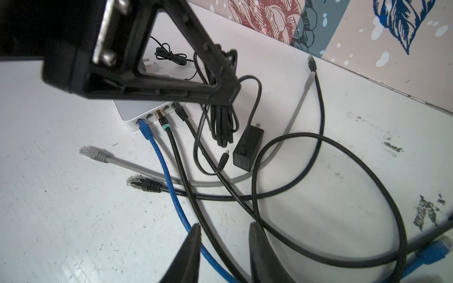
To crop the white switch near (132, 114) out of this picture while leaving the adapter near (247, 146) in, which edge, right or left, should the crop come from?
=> left
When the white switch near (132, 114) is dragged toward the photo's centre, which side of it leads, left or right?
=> right
